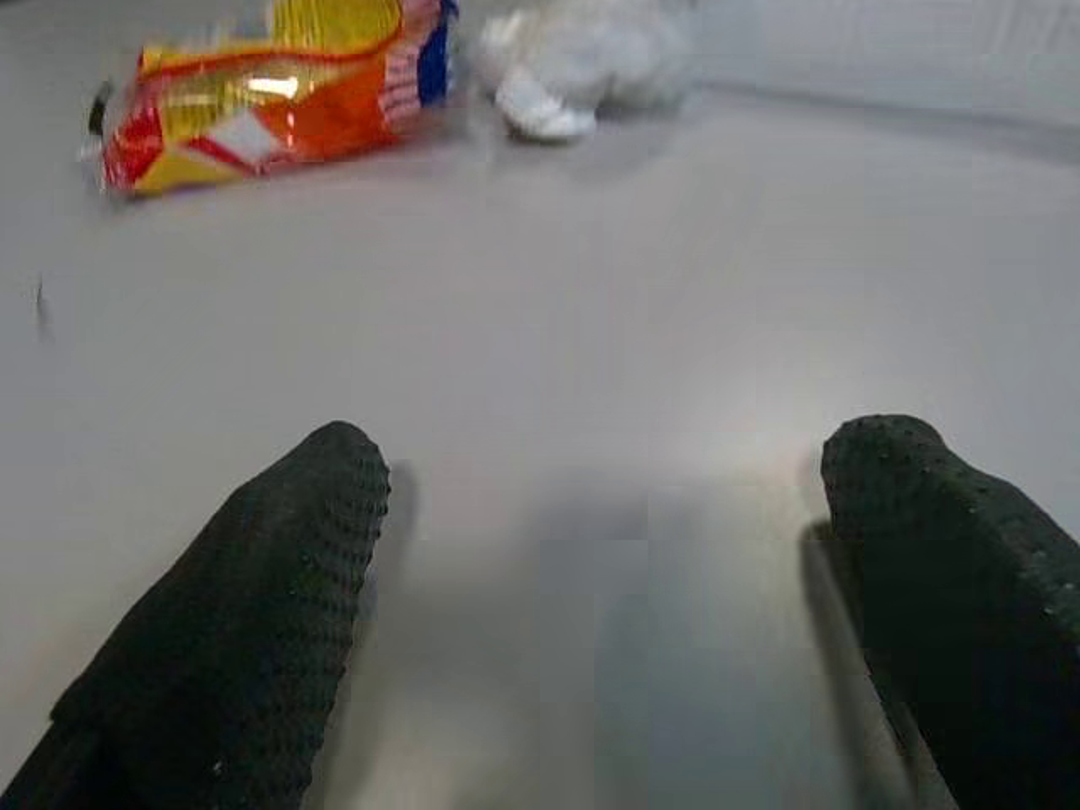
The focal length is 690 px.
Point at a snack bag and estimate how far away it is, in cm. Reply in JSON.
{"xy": [316, 80], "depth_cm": 20.8}
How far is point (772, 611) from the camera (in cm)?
9.6
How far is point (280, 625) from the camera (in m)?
0.068
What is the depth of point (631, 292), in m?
0.143
